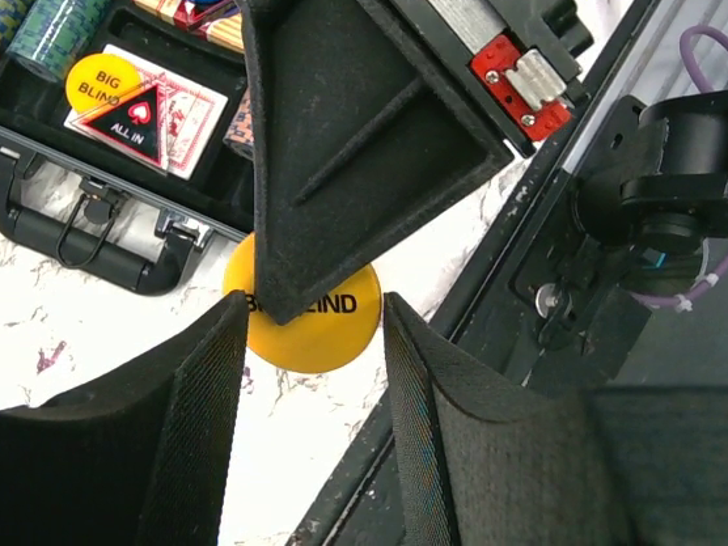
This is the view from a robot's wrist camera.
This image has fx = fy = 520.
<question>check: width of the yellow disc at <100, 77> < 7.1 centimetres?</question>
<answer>yes</answer>
